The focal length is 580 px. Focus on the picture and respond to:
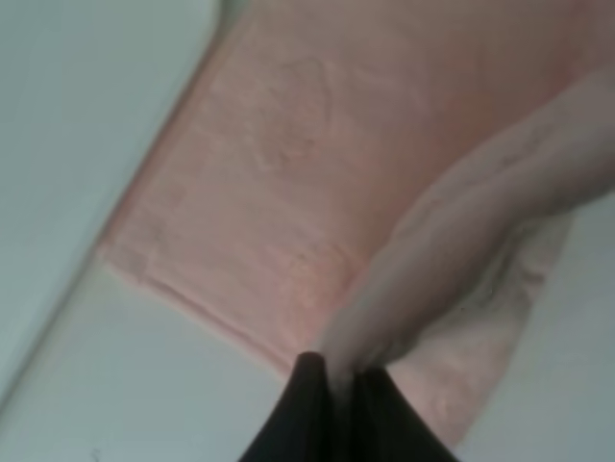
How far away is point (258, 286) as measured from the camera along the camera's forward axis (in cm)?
20.5

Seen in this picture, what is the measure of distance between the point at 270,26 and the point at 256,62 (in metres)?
0.013

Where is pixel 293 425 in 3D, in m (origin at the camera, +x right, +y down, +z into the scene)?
(-0.003, 0.029, 0.090)

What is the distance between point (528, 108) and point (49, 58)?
0.549ft

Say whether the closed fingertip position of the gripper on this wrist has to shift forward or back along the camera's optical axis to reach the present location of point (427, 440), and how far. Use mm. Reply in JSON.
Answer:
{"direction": "back", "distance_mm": 37}

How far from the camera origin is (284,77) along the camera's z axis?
0.679ft

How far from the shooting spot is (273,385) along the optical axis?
211mm

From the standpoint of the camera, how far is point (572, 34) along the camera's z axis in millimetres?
201

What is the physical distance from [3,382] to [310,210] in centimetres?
12.6

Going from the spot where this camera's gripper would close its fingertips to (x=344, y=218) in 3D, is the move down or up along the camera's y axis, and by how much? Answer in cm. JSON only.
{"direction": "up", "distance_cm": 3.6}

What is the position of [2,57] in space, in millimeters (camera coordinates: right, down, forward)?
(-109, -62, 206)

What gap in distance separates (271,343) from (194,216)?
5.2cm

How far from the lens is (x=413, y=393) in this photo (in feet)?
0.676

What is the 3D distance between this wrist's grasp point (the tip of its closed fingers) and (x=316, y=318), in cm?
8.1

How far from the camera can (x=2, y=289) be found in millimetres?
201

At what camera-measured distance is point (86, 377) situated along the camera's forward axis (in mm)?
212

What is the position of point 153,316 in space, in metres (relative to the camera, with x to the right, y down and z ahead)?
(-0.058, 0.029, 0.210)

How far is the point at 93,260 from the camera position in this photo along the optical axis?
20.6 centimetres

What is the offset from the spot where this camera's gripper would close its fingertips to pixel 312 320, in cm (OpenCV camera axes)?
(-0.4, 0.0, 8.1)

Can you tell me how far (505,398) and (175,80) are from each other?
16.3 cm

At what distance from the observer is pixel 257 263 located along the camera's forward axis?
0.672 ft

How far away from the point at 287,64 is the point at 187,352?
10.9 cm
